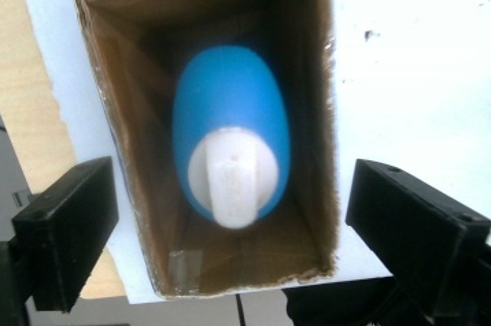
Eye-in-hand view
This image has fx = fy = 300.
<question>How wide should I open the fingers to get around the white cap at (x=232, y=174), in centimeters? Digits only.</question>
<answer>3.1</answer>
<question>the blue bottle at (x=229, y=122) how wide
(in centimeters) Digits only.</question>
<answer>4.9</answer>
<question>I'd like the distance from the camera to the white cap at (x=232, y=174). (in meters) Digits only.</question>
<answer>0.098</answer>
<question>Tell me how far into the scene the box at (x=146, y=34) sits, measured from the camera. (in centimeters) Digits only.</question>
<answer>20.5</answer>
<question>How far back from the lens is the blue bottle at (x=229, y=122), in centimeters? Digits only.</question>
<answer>11.5</answer>
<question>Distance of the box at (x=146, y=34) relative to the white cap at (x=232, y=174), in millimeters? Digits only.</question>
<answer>150</answer>
